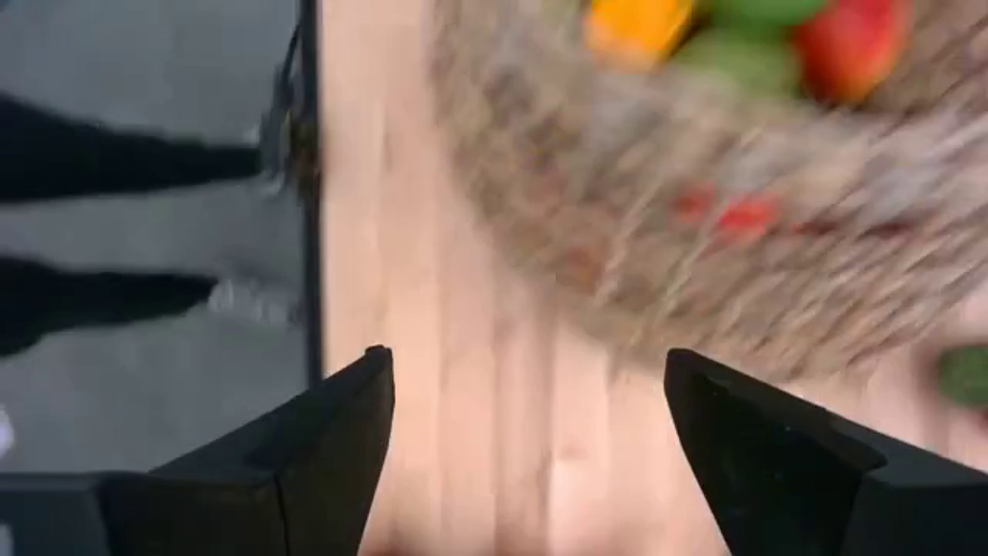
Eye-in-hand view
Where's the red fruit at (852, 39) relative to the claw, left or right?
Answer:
Right.
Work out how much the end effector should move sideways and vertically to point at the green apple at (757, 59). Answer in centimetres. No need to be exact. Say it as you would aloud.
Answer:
Right by fifteen centimetres, up by seven centimetres.
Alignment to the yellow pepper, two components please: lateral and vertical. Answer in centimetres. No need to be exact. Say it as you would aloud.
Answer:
Right by eight centimetres, up by nine centimetres.
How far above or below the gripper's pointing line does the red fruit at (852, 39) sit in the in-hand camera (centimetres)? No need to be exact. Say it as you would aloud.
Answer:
Up by eight centimetres.
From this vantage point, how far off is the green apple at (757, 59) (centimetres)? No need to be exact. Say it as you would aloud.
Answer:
Twenty-nine centimetres.
